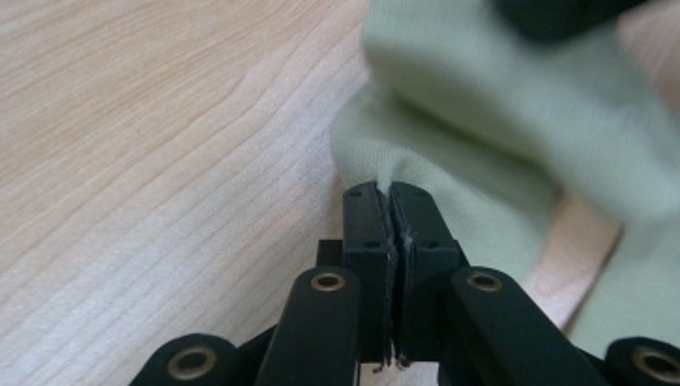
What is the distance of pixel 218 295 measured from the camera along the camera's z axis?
123 mm

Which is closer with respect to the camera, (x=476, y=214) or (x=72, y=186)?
(x=476, y=214)

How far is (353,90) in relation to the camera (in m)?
0.158

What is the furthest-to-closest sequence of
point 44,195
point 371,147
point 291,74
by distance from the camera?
1. point 291,74
2. point 44,195
3. point 371,147

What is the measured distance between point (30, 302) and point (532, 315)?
0.134 m

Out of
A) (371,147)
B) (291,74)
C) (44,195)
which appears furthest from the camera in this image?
(291,74)

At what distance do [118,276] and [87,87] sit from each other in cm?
7.5

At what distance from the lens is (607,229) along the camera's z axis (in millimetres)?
141

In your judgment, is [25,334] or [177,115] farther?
[177,115]

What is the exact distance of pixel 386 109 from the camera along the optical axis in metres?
0.143

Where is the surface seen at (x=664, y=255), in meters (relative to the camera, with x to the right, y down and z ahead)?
(0.111, 0.022, 0.136)

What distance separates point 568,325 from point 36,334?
16.0 cm

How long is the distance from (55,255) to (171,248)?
35 mm

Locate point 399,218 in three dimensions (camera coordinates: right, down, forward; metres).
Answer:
(0.013, 0.005, 0.086)

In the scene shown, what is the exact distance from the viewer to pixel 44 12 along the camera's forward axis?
16.4 centimetres

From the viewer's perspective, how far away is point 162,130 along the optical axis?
145 millimetres

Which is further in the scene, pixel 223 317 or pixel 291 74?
pixel 291 74

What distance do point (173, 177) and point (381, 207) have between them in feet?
0.264

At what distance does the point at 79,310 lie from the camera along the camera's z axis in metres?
0.118

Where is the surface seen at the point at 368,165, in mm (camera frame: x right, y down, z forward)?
(7, -7, 104)

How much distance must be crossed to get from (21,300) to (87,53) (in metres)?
0.094

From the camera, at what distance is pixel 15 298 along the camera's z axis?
0.387 ft

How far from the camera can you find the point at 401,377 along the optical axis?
11.7 cm
